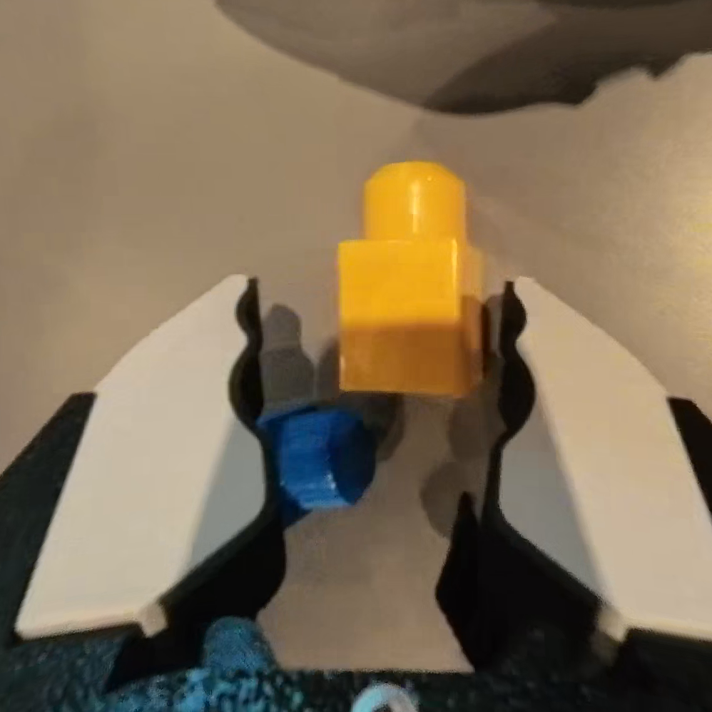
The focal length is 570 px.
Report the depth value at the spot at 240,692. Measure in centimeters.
5.4 cm or so.
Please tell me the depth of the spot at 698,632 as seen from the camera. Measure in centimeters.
It's 6.1 cm away.
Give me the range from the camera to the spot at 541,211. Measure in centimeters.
Estimated at 15.5 cm.
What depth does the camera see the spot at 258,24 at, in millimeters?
It's about 185 mm away.
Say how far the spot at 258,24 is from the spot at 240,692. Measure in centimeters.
About 19.3 cm apart.
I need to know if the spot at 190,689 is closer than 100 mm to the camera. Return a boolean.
True
